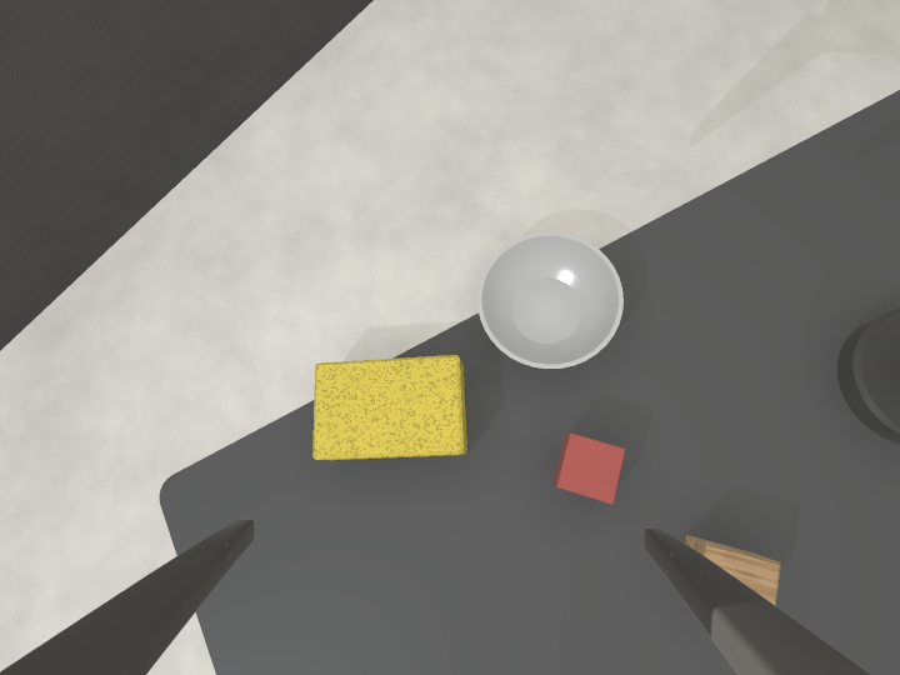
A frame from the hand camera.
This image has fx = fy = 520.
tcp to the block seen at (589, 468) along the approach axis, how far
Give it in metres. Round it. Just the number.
0.19

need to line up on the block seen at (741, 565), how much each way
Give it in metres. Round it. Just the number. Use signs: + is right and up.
0.16, -0.10

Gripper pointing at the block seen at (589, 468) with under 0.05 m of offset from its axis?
no

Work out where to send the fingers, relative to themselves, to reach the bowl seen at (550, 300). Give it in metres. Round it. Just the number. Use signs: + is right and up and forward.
0.07, 0.05, 0.26

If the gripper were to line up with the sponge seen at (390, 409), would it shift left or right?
left

